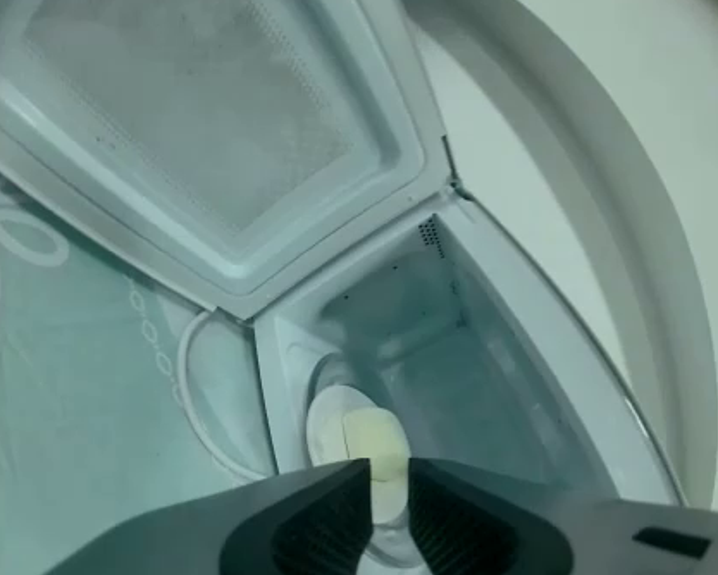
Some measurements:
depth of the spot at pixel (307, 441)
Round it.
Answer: 0.17 m
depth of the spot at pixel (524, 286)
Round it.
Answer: 0.15 m
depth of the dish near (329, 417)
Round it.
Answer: 0.20 m
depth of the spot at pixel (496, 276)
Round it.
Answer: 0.17 m
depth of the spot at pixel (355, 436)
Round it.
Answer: 0.19 m
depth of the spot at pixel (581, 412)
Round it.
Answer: 0.10 m
